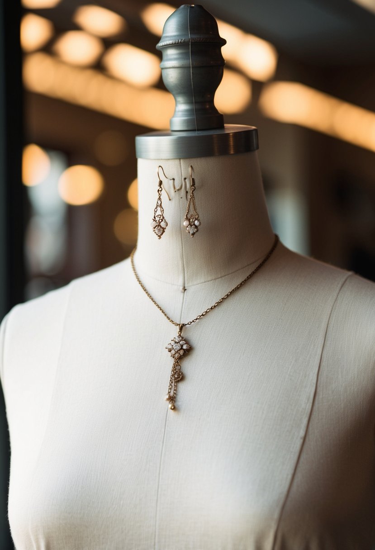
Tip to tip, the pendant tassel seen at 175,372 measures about 7 centimeters.
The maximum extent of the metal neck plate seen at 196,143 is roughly 10 centimeters.
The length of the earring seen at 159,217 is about 6 centimeters.
